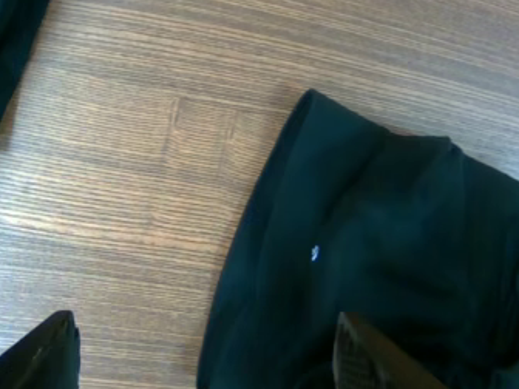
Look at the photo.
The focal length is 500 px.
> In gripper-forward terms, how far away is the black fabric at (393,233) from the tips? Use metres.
0.192
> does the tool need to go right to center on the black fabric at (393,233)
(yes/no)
Yes.
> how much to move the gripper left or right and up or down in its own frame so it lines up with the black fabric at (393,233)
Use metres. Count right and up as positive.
0.115, -0.110
